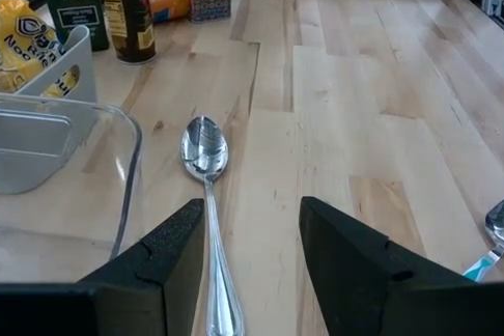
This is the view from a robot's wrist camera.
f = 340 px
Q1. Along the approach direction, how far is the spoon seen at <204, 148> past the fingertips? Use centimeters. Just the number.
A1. 16.0

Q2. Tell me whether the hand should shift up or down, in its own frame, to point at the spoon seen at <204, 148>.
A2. down

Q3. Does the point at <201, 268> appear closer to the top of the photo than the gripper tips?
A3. no

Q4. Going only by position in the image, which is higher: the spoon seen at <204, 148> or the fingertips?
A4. the spoon seen at <204, 148>

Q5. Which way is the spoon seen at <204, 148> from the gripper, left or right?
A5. left

